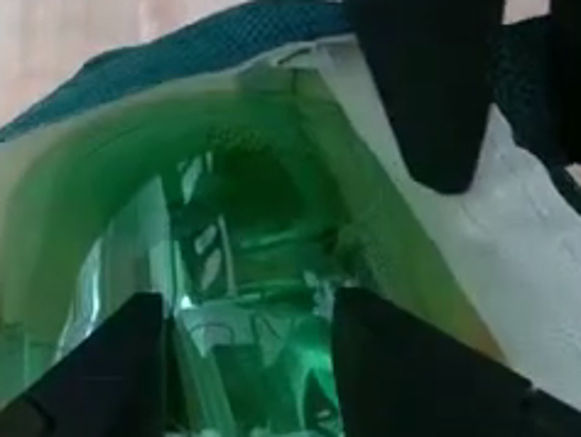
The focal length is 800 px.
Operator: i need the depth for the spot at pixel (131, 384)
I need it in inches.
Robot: 3.0 in
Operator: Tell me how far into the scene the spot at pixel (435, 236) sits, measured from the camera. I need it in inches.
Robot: 4.8 in
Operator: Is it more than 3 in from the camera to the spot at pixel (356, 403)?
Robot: Yes
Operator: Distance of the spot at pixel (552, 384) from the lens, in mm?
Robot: 116 mm
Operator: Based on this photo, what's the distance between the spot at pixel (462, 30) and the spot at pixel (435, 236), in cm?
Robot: 3.4 cm
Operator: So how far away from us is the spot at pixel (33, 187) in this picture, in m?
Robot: 0.124 m
